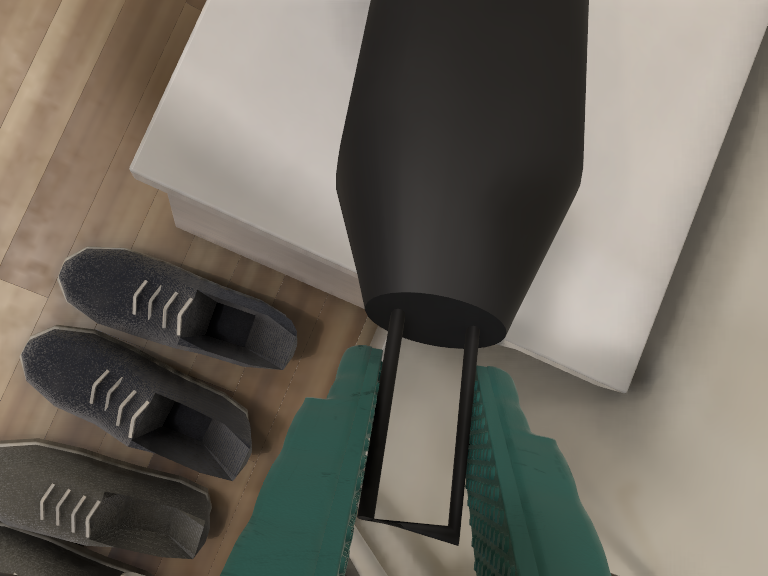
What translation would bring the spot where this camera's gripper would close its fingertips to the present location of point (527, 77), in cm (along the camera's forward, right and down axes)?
(-0.7, 3.0, -9.3)

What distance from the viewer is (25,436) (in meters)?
0.814

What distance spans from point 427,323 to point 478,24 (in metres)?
0.091

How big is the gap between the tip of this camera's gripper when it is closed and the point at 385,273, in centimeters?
4.1

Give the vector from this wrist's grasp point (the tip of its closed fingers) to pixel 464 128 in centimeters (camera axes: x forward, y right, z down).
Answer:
(-1.7, 1.1, -7.6)

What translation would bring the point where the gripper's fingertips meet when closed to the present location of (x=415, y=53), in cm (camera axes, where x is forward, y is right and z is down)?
(-0.8, -0.3, -9.9)

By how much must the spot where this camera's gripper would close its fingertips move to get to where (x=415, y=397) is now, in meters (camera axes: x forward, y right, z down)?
(0.531, 0.022, 0.086)

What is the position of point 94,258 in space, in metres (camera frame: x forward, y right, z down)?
(0.787, -0.332, -0.034)

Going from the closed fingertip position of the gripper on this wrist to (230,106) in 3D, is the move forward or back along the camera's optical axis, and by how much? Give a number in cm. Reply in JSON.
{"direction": "forward", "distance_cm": 13.0}

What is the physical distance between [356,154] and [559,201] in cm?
6.1

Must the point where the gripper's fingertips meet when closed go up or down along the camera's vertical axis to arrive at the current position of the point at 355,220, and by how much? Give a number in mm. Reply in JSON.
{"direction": "up", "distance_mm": 51}

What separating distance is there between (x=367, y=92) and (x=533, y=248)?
0.066m

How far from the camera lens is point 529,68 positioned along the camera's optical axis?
0.201 metres

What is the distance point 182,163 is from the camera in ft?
1.083

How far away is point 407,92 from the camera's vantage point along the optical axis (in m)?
0.190

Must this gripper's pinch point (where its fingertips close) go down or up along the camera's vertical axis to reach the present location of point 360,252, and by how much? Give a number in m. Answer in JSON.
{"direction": "up", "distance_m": 0.042}

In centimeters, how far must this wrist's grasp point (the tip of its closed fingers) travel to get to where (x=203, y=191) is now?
18.0

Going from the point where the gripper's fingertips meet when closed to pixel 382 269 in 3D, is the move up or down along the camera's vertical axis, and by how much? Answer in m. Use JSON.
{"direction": "up", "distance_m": 0.037}

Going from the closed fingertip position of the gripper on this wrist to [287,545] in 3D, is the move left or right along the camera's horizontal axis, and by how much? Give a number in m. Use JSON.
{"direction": "left", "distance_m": 0.026}

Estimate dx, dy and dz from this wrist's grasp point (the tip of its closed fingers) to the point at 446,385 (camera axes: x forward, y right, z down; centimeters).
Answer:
(47.1, 5.0, 6.4)
